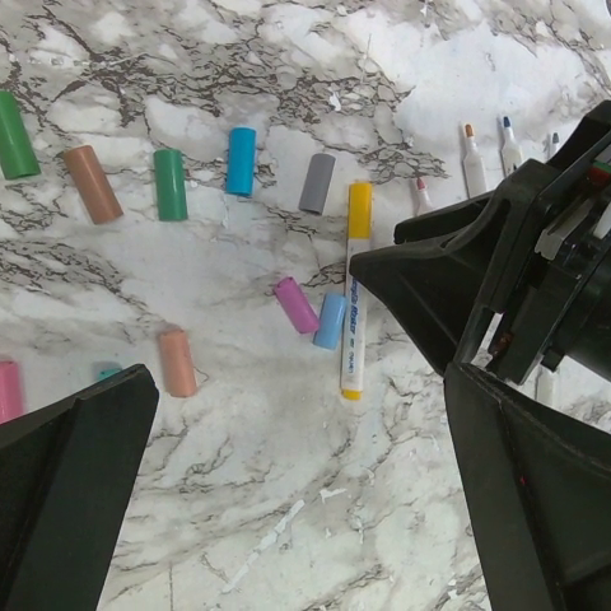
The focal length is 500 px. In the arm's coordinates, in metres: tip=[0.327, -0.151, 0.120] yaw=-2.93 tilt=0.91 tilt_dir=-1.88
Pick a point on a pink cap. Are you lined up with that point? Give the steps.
Pink cap: at (0, 376)
Where the gripper would land, going straight down: (185, 328)
Error right in the picture: about -0.077 m
Error up in the picture: about -0.012 m
Picture right, in the arm's axes = (cos(yaw), sin(yaw)) = (cos(-2.93), sin(-2.93)) = (-0.978, -0.210)
Picture up, in the arm's axes = (-sin(yaw), cos(yaw)) = (0.210, -0.978)
Move = error right * picture right + error up * picture up = -0.077 * (-0.978, -0.210) + (-0.012) * (0.210, -0.978) = (0.073, 0.028) m
Goal = tip + move = (0.327, -0.151) + (0.073, 0.028) = (0.400, -0.123) m
Length of the move = sqrt(0.073^2 + 0.028^2) = 0.078 m
Lined up (within 0.02 m)? 0.078 >= 0.02, so no
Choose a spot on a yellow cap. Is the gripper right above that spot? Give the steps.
Yellow cap: at (362, 190)
Where the gripper would land, going straight down: (185, 328)
Error right in the picture: about 0.097 m
Error up in the picture: about 0.069 m
Picture right, in the arm's axes = (cos(yaw), sin(yaw)) = (cos(-2.93), sin(-2.93)) = (-0.978, -0.210)
Picture up, in the arm's axes = (-sin(yaw), cos(yaw)) = (0.210, -0.978)
Move = error right * picture right + error up * picture up = 0.097 * (-0.978, -0.210) + 0.069 * (0.210, -0.978) = (-0.080, -0.088) m
Goal = tip + move = (0.327, -0.151) + (-0.080, -0.088) = (0.247, -0.239) m
Length of the move = sqrt((-0.080)^2 + (-0.088)^2) = 0.119 m
Lined up (within 0.02 m)? 0.119 >= 0.02, so no
